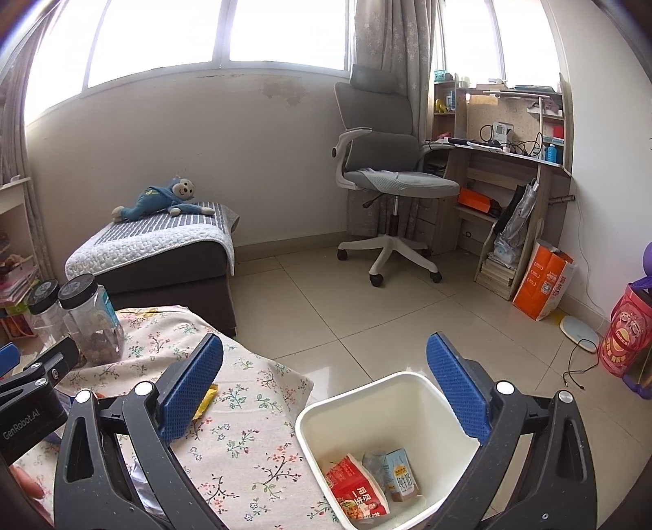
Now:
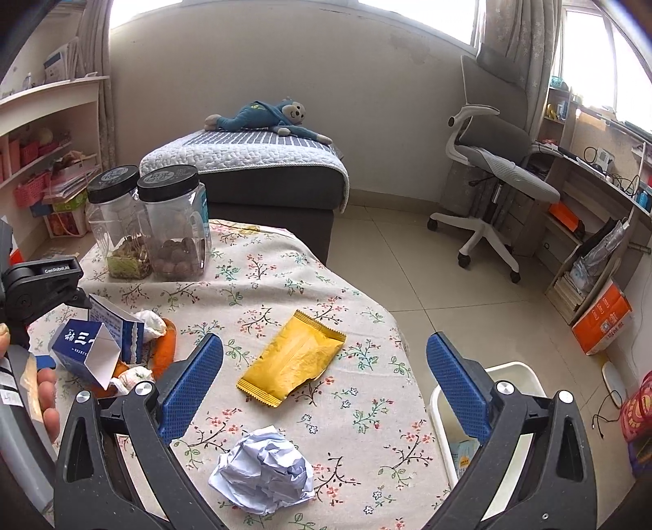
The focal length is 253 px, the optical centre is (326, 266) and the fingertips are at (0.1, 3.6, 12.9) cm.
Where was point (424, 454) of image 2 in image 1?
[291, 472]
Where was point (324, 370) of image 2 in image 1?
[203, 413]
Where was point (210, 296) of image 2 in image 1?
[125, 372]
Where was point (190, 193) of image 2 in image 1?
[93, 296]
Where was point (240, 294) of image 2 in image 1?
[144, 366]
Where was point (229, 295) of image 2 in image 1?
[137, 369]
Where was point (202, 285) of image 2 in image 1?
[118, 365]
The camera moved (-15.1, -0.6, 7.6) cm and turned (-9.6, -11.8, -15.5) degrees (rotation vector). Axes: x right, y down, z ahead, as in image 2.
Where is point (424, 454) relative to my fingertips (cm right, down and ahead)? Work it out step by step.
Same point in image 1: (291, 472)
Lens distortion: too large to triangulate
Depth ≈ 19.3 cm
Right of the camera ≈ 10.2 cm
Down from the camera ≈ 19.6 cm
From the fingertips = (right, down, depth) - fingertips = (10.2, 19.6, 19.3) - (0.1, 3.6, 12.9) = (10.1, 16.0, 6.4) cm
Would closing now pinch that exact spot? no
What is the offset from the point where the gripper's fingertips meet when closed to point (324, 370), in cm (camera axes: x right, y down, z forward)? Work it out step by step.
Same point in image 1: (203, 413)
Lens distortion: too large to triangulate
Depth ≈ 26.3 cm
Right of the camera ≈ -0.2 cm
Down from the camera ≈ 11.5 cm
From the fingertips = (right, down, depth) - fingertips = (-0.2, 11.5, 26.3) - (0.1, 3.6, 12.9) = (-0.3, 7.9, 13.4) cm
Would closing now pinch that exact spot? no
